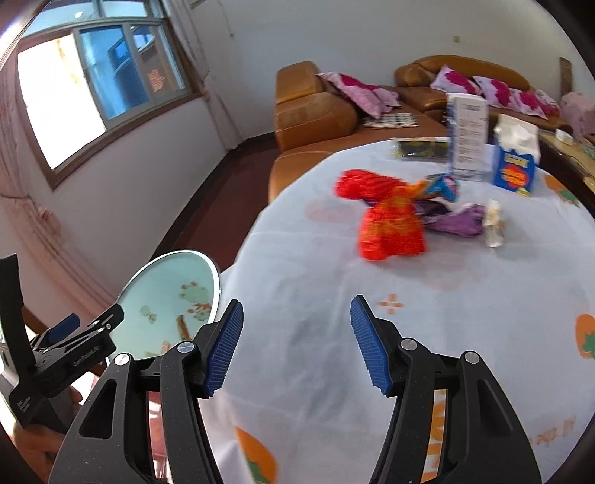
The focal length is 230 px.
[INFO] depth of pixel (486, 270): 167 millimetres
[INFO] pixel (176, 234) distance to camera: 1538 millimetres
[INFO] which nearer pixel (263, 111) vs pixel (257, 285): pixel (257, 285)
